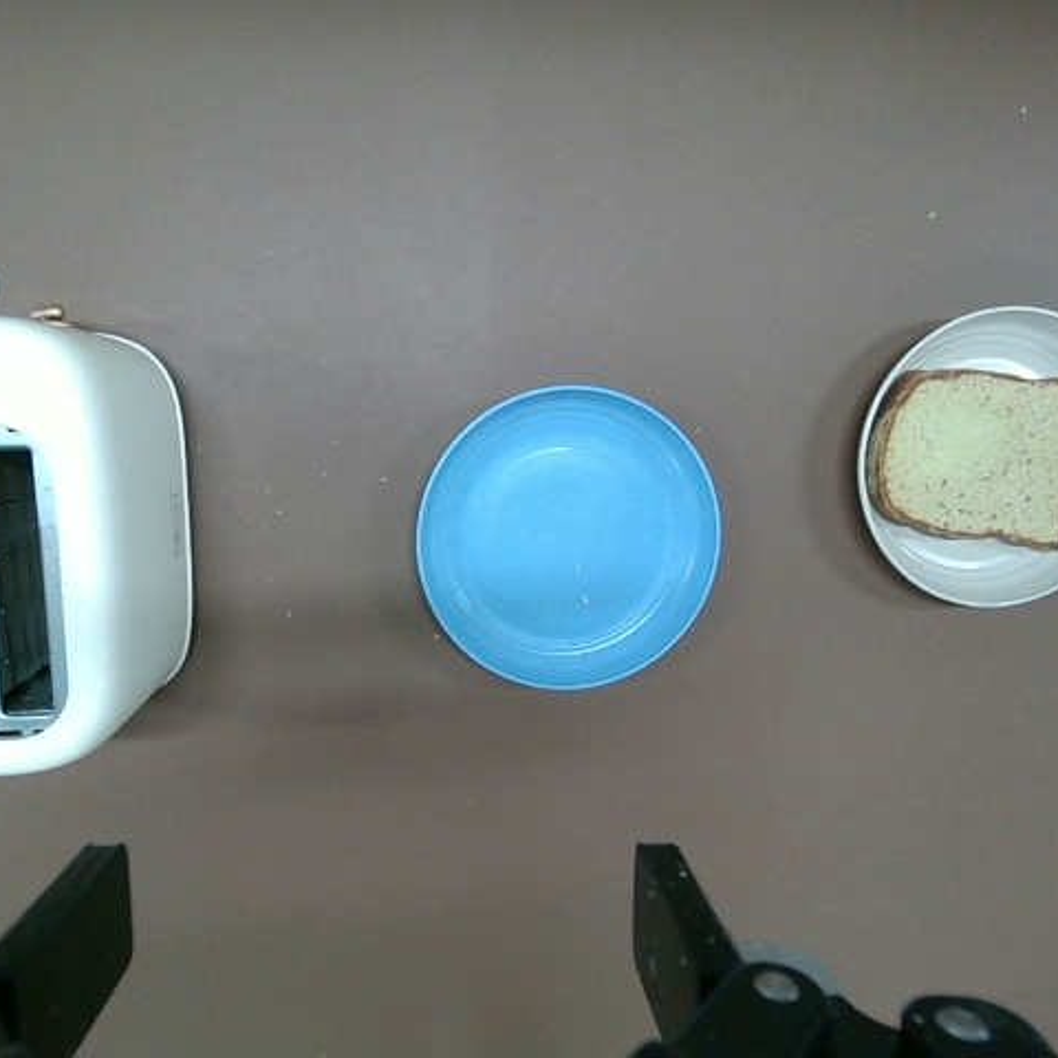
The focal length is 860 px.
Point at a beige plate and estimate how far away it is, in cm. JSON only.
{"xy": [1006, 327], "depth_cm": 55.7}
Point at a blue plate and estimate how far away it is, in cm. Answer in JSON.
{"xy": [565, 536], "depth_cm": 56.9}
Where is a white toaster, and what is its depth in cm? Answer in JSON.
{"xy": [111, 508], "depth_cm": 41.2}
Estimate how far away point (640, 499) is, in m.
0.566
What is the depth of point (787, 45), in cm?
54.0
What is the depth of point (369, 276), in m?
0.546
